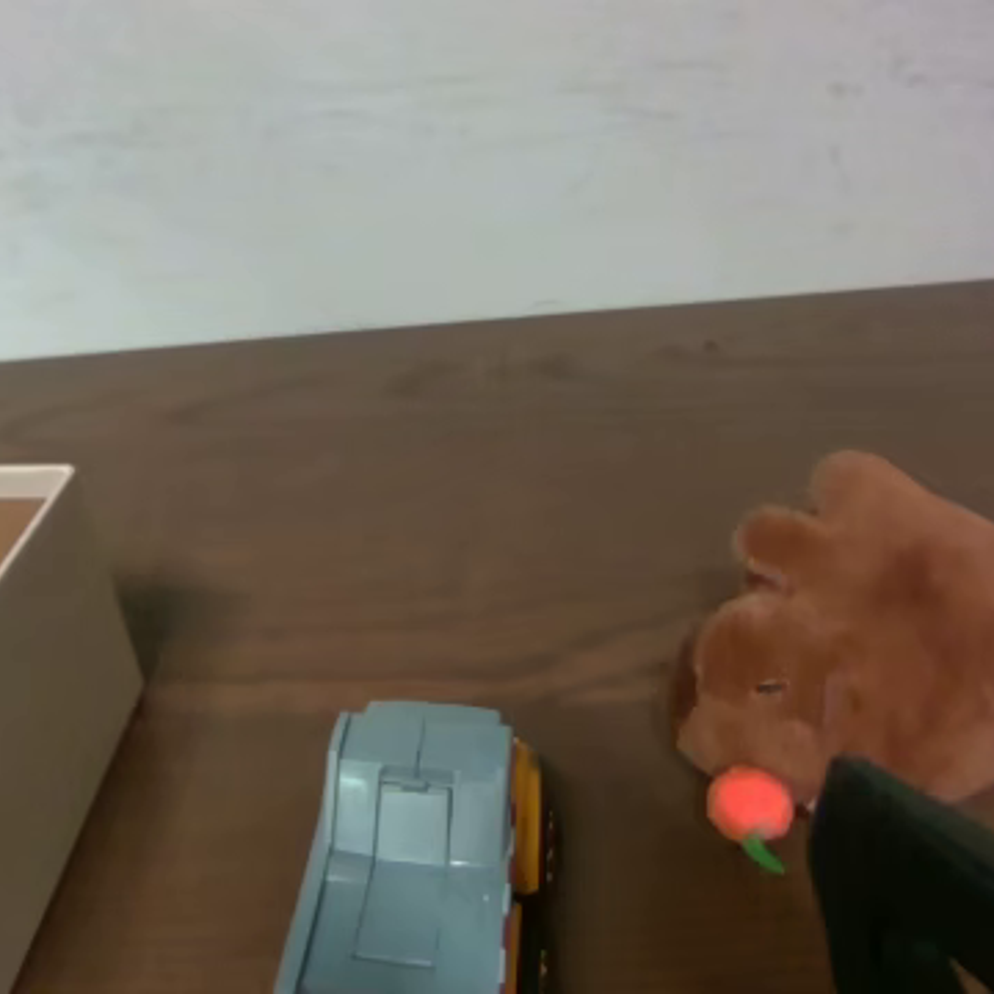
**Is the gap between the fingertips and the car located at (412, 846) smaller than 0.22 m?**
Yes.

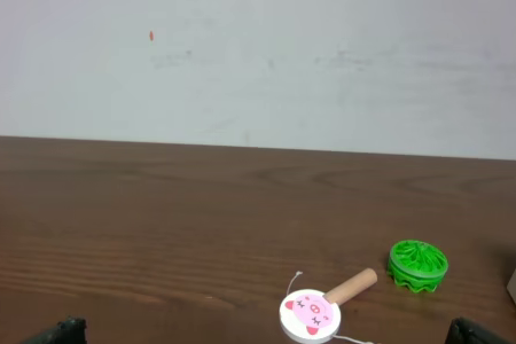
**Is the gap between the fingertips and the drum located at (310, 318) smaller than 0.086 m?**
No.

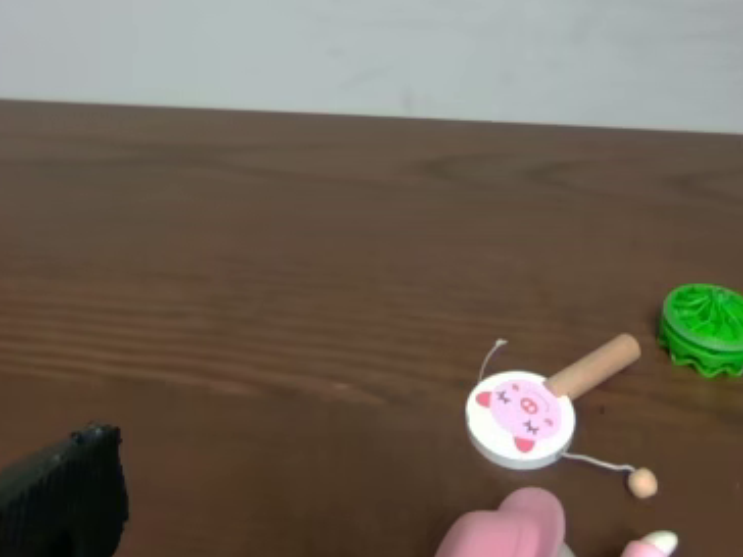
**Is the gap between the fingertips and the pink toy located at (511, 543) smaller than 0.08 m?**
No.

